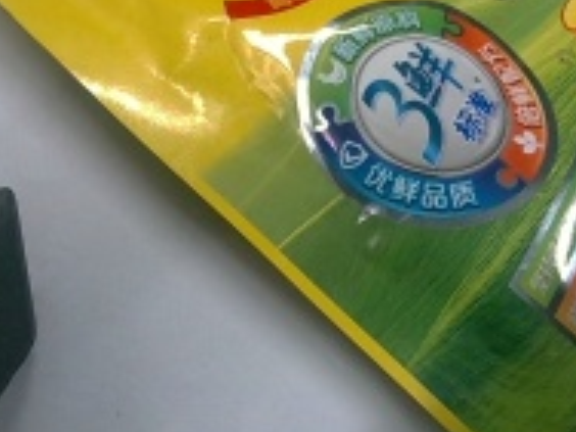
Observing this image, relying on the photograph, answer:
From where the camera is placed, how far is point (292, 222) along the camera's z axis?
0.332 feet

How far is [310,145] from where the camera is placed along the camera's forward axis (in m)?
0.105

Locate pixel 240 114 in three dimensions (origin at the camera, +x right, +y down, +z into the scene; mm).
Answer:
(-8, -16, 106)

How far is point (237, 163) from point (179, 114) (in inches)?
0.49

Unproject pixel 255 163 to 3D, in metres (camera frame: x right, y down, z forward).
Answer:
(-0.005, -0.008, 0.104)

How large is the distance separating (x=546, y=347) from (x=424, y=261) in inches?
0.85

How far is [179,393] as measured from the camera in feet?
0.319

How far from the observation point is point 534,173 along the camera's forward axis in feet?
0.346

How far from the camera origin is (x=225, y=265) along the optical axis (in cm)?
10.9

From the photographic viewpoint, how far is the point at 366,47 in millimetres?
113

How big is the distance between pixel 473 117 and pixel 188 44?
48mm

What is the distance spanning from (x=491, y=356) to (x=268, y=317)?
35 millimetres

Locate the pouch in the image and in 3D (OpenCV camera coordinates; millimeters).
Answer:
(430,114), at (23, -16, 108)

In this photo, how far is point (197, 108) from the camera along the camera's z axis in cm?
10.6

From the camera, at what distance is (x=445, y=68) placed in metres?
0.112
